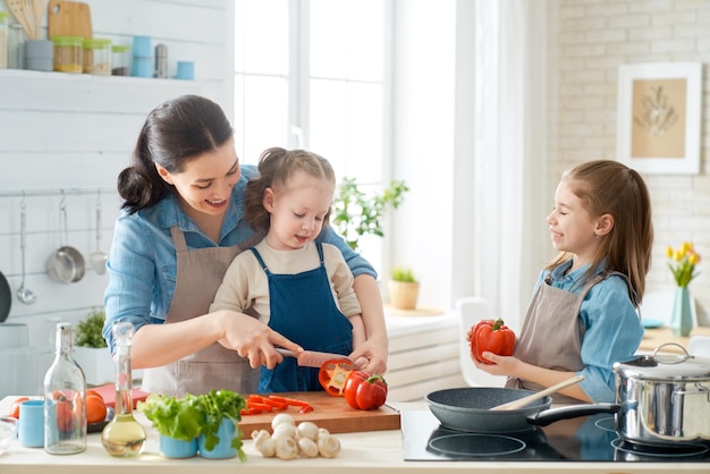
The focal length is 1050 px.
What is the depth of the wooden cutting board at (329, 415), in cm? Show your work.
Edge pixels: (239, 423), (400, 414)
Real size ~ 37.0 cm
Size in the image = sqrt((400 - 239)**2 + (423 - 414)**2) = 161 px
Depth = focal length * real size / size in the image = 1050 * 37.0 / 161 = 241.3 cm
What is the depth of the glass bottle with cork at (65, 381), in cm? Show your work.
Edge pixels: (63, 322), (66, 455)
Real size ~ 27.4 cm
Size in the image = sqrt((66 - 63)**2 + (455 - 322)**2) = 133 px
Depth = focal length * real size / size in the image = 1050 * 27.4 / 133 = 216.3 cm
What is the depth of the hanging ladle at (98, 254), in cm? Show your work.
Edge pixels: (100, 193), (92, 270)
Real size ~ 32.6 cm
Size in the image = sqrt((100 - 92)**2 + (270 - 193)**2) = 77 px
Depth = focal length * real size / size in the image = 1050 * 32.6 / 77 = 444.5 cm
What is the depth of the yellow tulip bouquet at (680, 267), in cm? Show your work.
Edge pixels: (685, 241), (685, 288)
Real size ~ 25.0 cm
Size in the image = 288 - 241 = 47 px
Depth = focal length * real size / size in the image = 1050 * 25.0 / 47 = 558.5 cm
